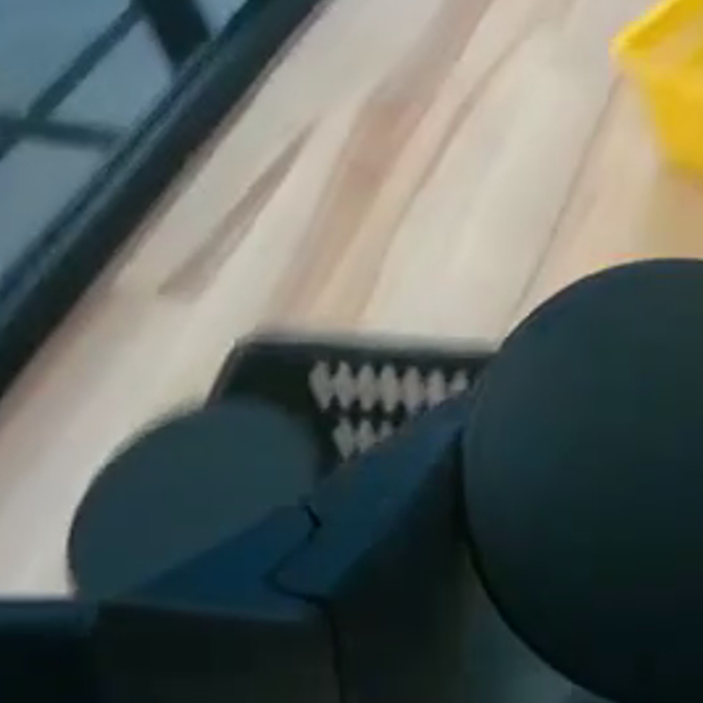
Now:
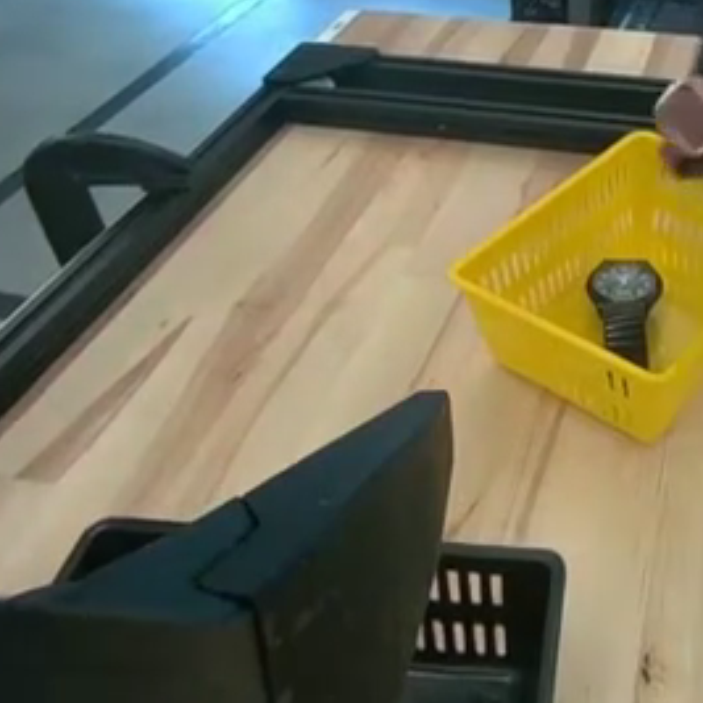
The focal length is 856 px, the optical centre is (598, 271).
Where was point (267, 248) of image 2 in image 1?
[392, 42]
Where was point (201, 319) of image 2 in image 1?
[329, 122]
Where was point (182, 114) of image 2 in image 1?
out of view
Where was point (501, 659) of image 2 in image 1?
out of view
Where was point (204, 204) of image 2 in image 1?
out of view
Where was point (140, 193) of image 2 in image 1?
out of view
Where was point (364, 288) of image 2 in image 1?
[505, 80]
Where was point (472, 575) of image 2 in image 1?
hidden
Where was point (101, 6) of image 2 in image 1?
out of view
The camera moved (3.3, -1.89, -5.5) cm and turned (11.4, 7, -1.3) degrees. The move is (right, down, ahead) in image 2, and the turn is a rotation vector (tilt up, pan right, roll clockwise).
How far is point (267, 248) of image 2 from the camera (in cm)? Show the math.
Match in image 1: (392, 42)
Lens distortion: small
Corrected for the turn = (392, 42) rotated by (-11.4, -7, 1.3) degrees = (290, 207)
Shift in y = 207 - 248 = -41 px
Pixels from centre = 207 - 271 = -64 px
Depth = (focal length * move down - pixels from centre * move ahead) / shift = (856 * (-1.89) - (-64) * (-5.5)) / (-41) = (-1617.84 - 352) / (-41) = -1969.84 / (-41) = 48.0 cm
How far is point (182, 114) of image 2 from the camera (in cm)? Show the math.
Match in image 1: out of view, so can't triangulate
Depth ≈ 233.4 cm
